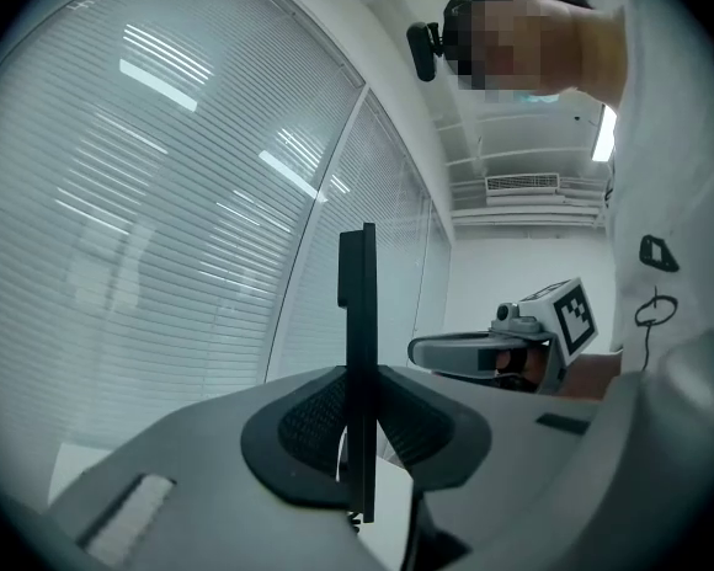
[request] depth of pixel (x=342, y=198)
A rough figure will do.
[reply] 67 centimeters, roughly.
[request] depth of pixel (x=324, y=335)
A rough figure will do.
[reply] 65 centimeters, roughly.
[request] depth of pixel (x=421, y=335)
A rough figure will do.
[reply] 142 centimeters, roughly.
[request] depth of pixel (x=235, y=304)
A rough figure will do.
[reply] 41 centimeters, roughly.
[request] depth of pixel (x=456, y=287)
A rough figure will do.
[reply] 218 centimeters, roughly.
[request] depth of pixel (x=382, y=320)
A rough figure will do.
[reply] 94 centimeters, roughly.
